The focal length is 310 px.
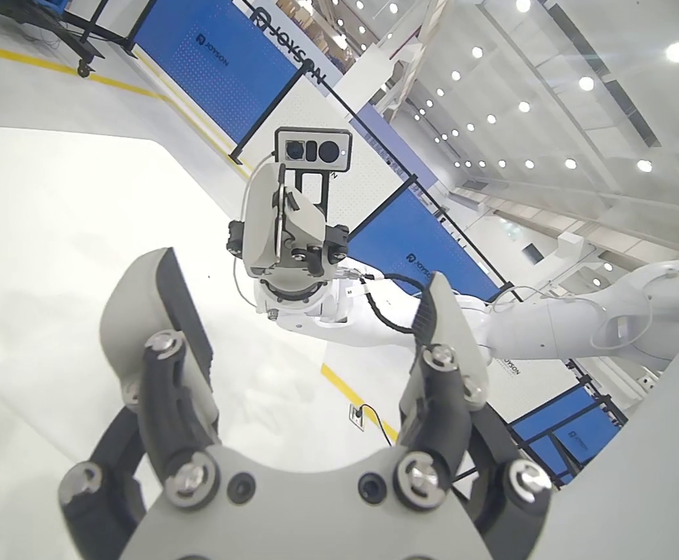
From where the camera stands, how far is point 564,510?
0.31m

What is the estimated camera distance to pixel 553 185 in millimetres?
6301

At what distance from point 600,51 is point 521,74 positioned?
4.151 feet

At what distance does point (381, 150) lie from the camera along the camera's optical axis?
2.95 meters

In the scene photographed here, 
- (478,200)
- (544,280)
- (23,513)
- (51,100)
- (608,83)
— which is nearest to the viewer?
(23,513)

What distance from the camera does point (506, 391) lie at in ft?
12.88

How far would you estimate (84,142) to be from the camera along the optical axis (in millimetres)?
454

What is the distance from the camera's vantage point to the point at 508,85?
540.6 cm

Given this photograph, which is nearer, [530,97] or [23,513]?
[23,513]

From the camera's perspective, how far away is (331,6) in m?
6.13

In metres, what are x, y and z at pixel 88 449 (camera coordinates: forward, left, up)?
(0.236, 0.208, -0.142)

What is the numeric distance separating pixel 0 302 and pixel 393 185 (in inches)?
119.79

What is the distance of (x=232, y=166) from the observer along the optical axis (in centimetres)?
290.5

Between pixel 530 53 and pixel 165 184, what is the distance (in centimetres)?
625.3

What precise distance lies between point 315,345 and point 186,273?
11.84 inches

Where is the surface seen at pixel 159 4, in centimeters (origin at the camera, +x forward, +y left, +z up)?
(252.9, 164.0, 252.3)

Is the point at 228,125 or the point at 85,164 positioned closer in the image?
the point at 85,164

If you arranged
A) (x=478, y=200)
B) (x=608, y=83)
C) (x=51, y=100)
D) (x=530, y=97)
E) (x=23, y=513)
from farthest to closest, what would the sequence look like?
1. (x=478, y=200)
2. (x=530, y=97)
3. (x=608, y=83)
4. (x=51, y=100)
5. (x=23, y=513)

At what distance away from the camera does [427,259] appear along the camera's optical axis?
3.29 metres

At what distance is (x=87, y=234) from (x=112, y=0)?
3331mm

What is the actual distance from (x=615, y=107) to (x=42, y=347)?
6432 mm

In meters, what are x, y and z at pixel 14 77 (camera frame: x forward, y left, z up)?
(1.345, 1.692, 1.060)

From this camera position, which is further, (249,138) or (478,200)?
(478,200)
